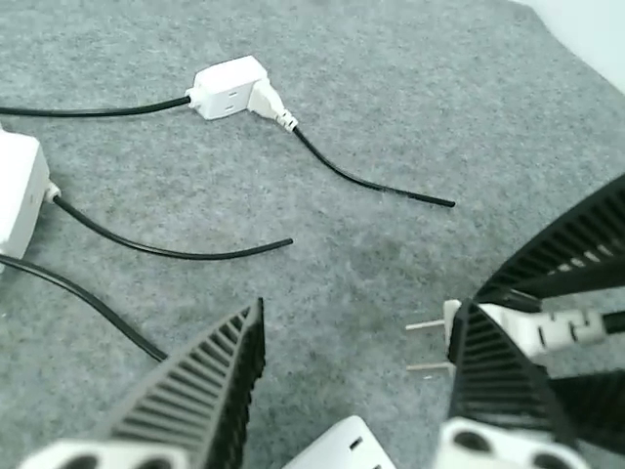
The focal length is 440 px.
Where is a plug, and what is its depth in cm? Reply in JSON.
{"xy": [24, 173], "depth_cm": 18.2}
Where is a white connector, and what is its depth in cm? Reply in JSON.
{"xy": [230, 87], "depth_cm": 28.6}
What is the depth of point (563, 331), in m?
0.115
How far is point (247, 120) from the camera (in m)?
0.309
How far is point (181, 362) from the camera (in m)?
0.092
